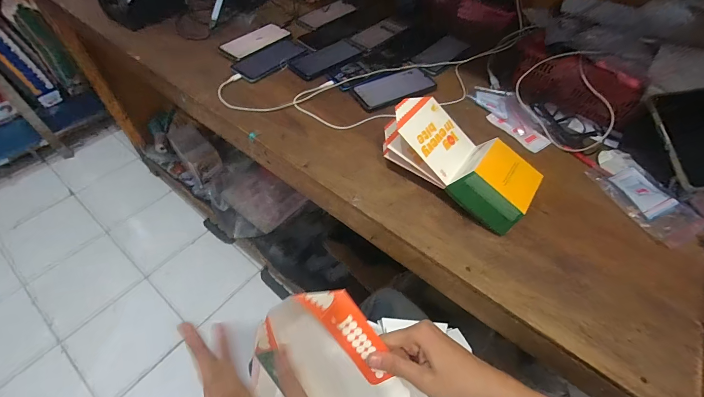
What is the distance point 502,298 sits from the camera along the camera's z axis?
0.409 meters

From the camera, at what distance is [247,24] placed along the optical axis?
0.792m

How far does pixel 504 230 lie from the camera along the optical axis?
0.445 metres

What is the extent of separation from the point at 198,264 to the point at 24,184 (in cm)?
88.9

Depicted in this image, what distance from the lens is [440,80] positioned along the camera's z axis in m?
0.665

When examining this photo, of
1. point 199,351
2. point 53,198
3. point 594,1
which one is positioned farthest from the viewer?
point 53,198

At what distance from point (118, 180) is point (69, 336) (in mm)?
762

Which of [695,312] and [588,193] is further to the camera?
[588,193]

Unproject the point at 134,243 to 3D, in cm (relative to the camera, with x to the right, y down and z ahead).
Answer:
(-90.7, 18.6, 131.7)

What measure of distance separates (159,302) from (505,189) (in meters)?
1.271

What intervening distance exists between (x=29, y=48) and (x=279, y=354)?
1.897 meters

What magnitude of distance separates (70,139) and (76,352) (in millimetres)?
1014

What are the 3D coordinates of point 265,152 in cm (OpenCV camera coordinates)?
(-15.1, -8.1, 55.4)

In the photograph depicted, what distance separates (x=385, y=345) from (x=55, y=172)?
1823mm

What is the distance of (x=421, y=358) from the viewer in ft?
0.962

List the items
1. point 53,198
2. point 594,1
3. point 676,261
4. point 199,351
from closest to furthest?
point 199,351
point 676,261
point 594,1
point 53,198

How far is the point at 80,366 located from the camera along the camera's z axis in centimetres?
103.9

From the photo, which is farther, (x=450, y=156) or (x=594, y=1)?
(x=594, y=1)

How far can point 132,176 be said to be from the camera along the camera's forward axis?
1.607 m

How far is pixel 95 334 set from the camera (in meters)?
1.100

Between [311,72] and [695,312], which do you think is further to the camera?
[311,72]

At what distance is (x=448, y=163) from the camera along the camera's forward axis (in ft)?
1.566

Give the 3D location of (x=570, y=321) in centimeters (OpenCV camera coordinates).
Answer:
(27.5, 15.5, 39.7)
